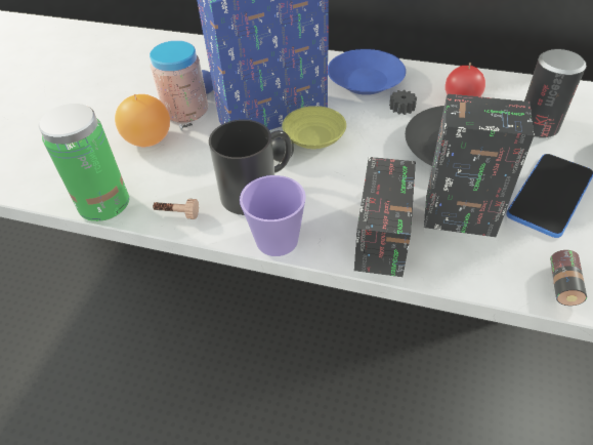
From the lens, the plate at 366,71 is about 0.975 metres away.
Of the pair the box at 265,48 and the spot at pixel 386,346, the one farther out is the spot at pixel 386,346.
In the comparison between the spot at pixel 462,339 and the jar at 179,80, the closer to the camera is the jar at 179,80.
The range from the camera to the gear at 403,102 is 0.877 metres.
The spot at pixel 297,120 is at a depth of 0.864 metres.
Measured from the camera, the spot at pixel 473,168 is 0.619 metres away.
The distance separating the jar at 179,80 and the box at 265,48 is roughly 0.156 metres.
The range from the camera to the spot at pixel 352,228 is 0.716 metres.
